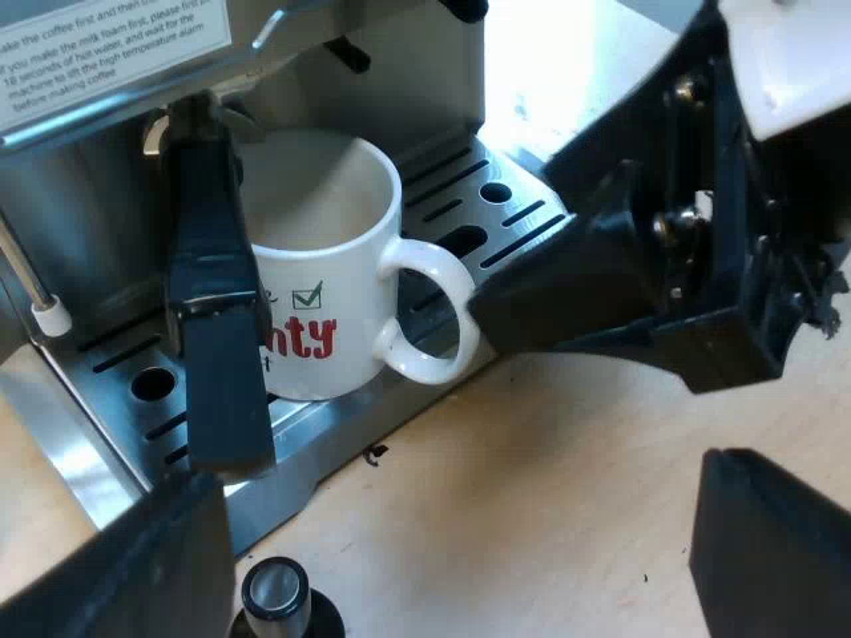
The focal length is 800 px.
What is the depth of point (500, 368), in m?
0.460
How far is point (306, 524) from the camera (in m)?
0.391
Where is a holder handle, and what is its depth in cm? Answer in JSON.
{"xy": [213, 319], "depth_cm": 21.7}
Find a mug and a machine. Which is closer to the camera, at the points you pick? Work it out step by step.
Mug: at (319, 253), depth ~ 30.1 cm
Machine: at (399, 73), depth ~ 44.0 cm
Comparison: 30.1 < 44.0
Answer: mug
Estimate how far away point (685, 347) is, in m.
0.167
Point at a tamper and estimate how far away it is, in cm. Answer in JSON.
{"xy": [275, 590], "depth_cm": 29.8}
